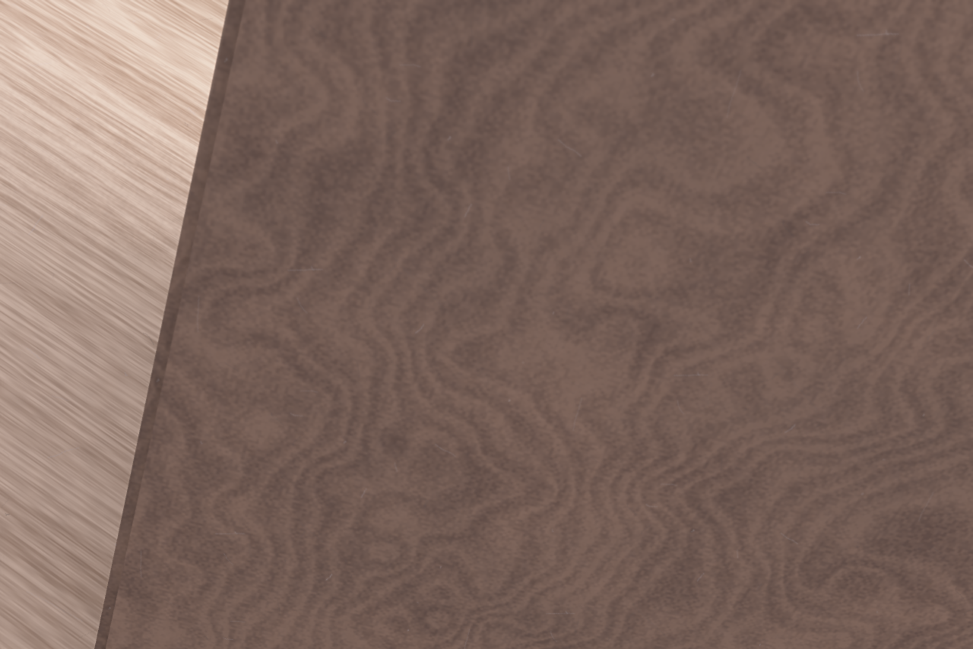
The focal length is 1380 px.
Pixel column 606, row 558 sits 357 mm from the camera.
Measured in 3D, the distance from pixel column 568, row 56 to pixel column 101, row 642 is 232 mm.
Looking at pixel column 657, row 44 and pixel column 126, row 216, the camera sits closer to pixel column 657, row 44.
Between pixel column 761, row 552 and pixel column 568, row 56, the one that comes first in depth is pixel column 568, row 56.
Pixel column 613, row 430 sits 328 mm from the camera.
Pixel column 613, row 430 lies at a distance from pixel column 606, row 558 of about 46 mm.
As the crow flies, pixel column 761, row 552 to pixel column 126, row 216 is 518 mm.
